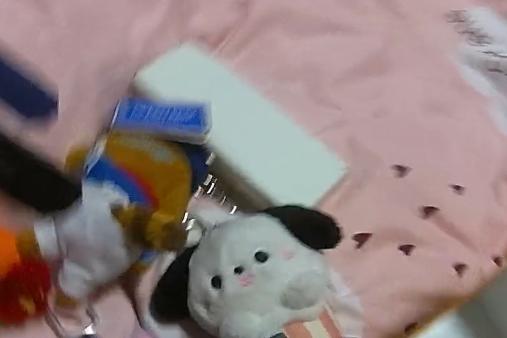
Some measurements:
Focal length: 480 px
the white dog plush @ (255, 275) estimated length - 0.11 meters
